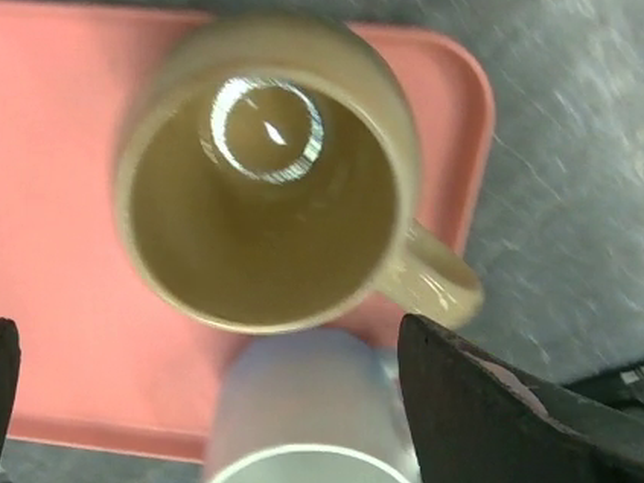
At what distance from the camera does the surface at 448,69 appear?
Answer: Approx. 0.261 meters.
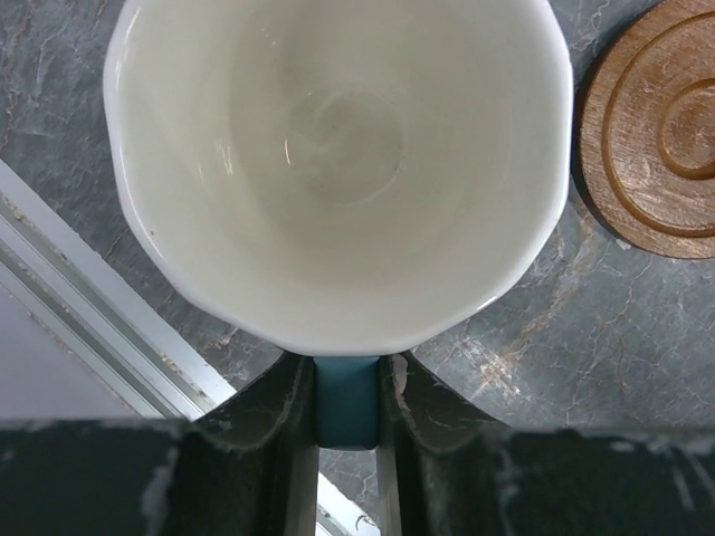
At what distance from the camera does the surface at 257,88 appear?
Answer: Approx. 0.111 meters.
